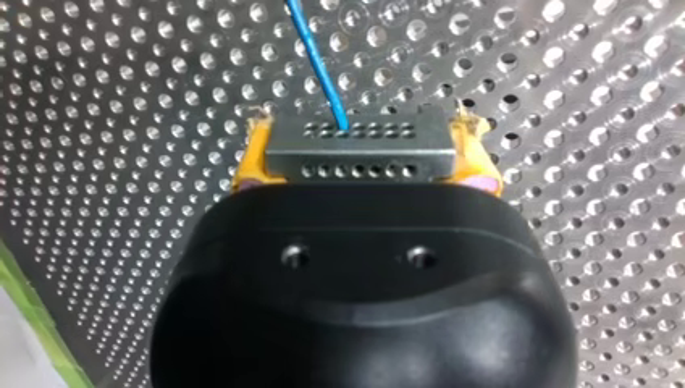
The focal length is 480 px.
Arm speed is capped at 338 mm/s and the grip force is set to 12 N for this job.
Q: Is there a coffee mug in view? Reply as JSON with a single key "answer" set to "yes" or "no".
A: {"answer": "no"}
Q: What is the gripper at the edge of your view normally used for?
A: Grasping and holding objects
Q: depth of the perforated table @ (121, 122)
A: approximately 32.2 centimetres
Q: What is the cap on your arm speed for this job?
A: The arm speed is capped at 338 mm/s.
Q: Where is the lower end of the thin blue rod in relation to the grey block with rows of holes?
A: The lower end of the blue rod is at the top of the grey block, by its rows of holes.
